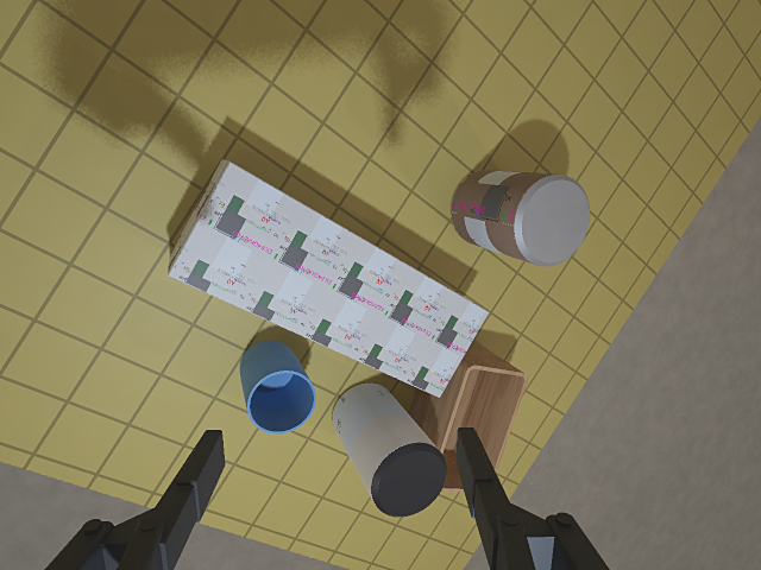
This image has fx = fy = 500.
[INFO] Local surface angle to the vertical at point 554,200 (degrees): 90
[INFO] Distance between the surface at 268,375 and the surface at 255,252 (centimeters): 9.7
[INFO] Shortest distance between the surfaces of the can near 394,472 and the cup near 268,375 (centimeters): 5.0
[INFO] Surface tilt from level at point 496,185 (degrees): 90
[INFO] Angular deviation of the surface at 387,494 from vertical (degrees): 90
